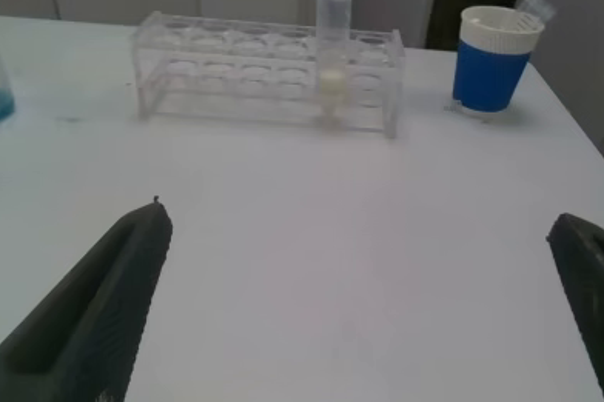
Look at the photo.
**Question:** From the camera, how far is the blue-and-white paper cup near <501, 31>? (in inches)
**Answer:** 17.7in

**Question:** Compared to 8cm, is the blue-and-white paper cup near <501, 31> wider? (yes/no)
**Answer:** no

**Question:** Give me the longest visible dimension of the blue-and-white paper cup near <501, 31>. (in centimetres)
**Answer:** 10.2cm

